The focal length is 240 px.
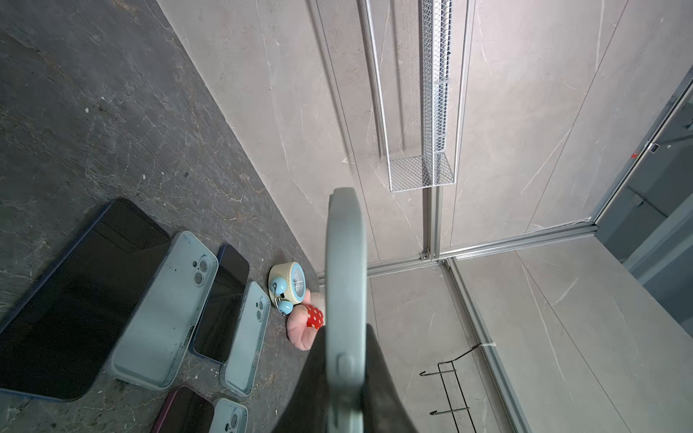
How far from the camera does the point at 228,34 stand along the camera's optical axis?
404mm

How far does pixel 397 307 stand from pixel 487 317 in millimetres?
262

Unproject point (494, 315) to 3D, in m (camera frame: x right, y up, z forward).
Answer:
(0.438, -0.305, 0.717)

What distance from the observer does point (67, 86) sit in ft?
0.72

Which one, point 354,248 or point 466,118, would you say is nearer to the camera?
point 354,248

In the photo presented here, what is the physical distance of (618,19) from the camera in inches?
16.70

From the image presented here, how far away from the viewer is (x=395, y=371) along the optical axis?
0.69 m

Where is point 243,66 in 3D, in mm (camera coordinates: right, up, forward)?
(-185, 234, 437)

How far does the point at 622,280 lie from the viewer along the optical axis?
69.9 cm

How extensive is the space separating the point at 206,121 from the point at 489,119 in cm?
57.1

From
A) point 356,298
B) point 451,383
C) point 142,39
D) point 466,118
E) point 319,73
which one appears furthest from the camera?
point 451,383

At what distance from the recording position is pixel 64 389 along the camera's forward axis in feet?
0.58

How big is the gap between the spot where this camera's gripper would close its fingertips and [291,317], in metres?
0.49

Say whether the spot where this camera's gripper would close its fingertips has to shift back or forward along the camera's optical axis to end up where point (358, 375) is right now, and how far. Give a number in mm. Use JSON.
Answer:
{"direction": "back", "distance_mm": 29}

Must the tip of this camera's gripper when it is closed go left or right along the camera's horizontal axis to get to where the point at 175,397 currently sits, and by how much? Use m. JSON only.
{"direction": "left", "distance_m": 0.176}

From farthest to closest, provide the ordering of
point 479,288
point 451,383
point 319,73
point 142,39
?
1. point 479,288
2. point 451,383
3. point 319,73
4. point 142,39

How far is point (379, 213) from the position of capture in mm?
719

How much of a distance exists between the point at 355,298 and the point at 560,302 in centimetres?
91.5

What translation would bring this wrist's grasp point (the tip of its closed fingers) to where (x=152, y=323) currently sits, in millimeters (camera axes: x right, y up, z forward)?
(-200, -63, 157)

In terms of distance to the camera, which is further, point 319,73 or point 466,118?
point 466,118

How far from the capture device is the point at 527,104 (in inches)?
20.42

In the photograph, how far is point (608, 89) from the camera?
0.51 m

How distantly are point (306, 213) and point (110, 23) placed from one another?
1.619 ft

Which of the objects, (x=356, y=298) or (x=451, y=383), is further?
(x=451, y=383)

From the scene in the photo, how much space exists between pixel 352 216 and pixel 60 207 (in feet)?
0.87

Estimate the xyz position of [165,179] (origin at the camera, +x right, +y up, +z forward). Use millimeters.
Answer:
(-227, 31, 303)

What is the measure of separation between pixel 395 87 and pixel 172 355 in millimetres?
519
